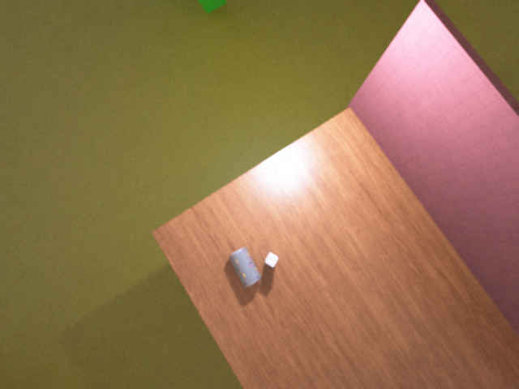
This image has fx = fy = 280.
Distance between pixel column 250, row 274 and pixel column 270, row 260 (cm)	8.5
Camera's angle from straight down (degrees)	8
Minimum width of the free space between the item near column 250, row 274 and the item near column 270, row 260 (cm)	3.8
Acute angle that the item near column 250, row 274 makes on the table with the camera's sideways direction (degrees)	62
